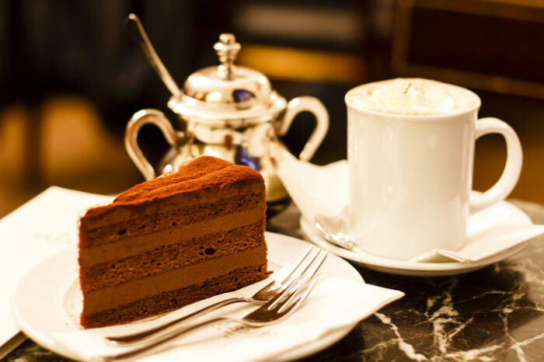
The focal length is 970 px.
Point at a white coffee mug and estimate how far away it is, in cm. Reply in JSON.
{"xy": [417, 165], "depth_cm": 59.1}
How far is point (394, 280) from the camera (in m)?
0.60
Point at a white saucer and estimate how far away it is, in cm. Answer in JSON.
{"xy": [430, 268], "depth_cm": 58.1}
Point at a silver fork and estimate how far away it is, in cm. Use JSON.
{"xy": [259, 297], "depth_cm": 55.2}
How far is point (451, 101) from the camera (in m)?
0.60
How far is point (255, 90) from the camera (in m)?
0.68
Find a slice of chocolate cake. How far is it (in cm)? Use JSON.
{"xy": [172, 241], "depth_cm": 56.2}
